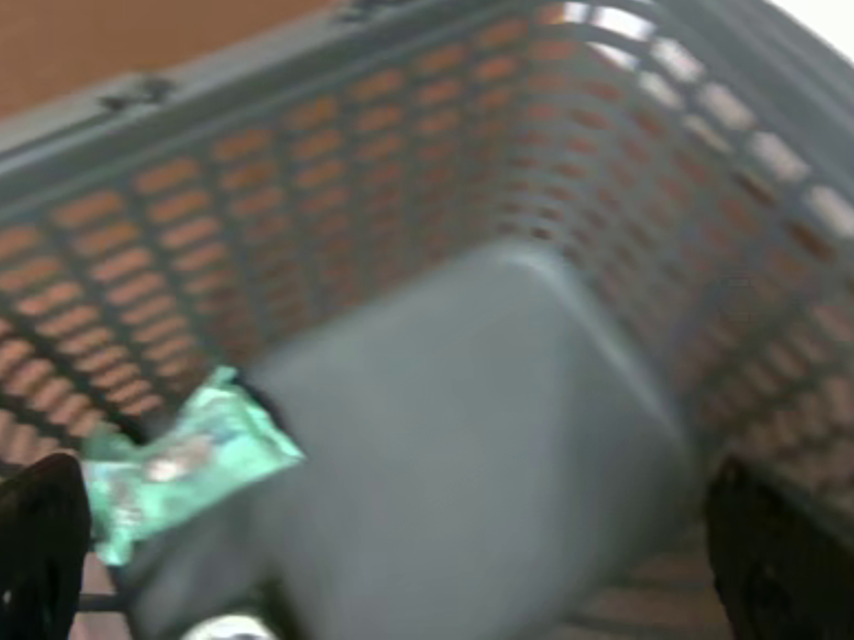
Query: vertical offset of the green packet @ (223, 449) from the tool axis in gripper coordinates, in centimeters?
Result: Down by 22.6 cm.
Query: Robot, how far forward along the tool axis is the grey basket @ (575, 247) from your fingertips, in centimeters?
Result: 38.0 cm.
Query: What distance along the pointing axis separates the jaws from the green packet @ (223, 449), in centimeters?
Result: 25.9 cm.
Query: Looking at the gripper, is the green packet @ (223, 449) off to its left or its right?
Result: Left.
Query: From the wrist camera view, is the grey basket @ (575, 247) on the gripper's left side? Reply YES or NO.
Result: NO.
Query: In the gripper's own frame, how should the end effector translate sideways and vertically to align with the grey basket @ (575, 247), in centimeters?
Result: Right by 12.8 cm; down by 15.0 cm.
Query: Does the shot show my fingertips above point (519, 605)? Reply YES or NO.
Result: YES.
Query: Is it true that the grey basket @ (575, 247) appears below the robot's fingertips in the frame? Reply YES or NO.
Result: NO.
